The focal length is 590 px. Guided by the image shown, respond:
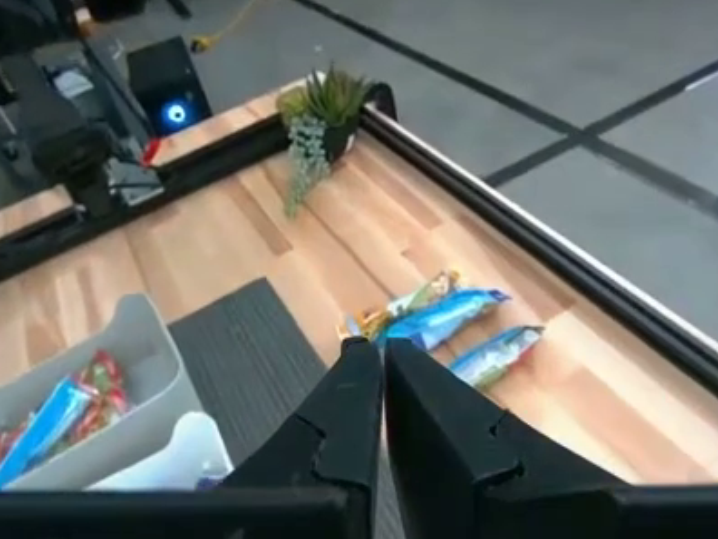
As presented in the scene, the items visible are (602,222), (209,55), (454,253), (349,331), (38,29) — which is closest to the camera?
(38,29)

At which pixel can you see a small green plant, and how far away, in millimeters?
[323, 106], 726 millimeters

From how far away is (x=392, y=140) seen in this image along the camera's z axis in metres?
0.77

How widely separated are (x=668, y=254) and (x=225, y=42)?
9.175 feet

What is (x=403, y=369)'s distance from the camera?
0.298 feet

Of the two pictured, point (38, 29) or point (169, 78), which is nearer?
point (38, 29)

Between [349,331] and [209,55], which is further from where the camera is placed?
[209,55]

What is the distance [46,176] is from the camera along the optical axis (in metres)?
0.70

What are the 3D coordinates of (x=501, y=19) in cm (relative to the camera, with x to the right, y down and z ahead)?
(71.7, -126.3, 300.8)

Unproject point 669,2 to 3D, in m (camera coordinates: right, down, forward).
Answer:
(1.440, -1.235, 2.778)

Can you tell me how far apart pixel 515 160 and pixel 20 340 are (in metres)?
1.81

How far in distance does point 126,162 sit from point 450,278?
18.62 inches

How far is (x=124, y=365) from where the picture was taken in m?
0.55

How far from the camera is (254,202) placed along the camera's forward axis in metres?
0.75

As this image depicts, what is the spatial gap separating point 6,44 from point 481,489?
407 millimetres

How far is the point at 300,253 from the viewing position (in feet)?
2.15

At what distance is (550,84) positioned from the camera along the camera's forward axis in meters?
2.45

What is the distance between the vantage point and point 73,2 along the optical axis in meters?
0.40
